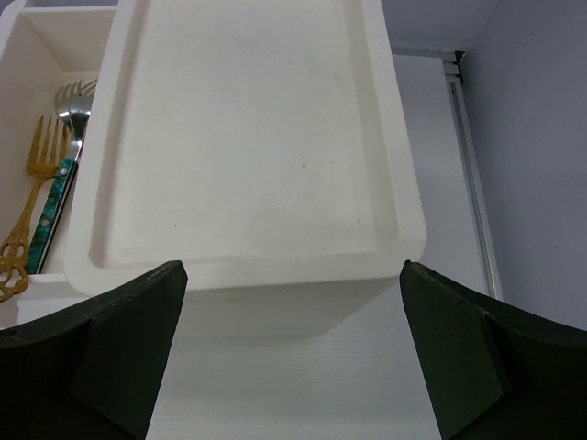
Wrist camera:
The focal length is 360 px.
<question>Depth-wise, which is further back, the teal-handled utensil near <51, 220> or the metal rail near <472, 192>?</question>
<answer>Probably the metal rail.</answer>
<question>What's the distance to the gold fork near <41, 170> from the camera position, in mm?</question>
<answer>Close to 295 millimetres.</answer>
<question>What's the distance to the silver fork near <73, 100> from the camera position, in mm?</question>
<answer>Roughly 319 millimetres from the viewpoint.</answer>
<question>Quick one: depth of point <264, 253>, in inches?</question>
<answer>Looks like 8.3 inches.</answer>
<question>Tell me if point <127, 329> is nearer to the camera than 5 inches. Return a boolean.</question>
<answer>true</answer>
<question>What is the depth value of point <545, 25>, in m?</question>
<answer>It's 0.456 metres away.</answer>
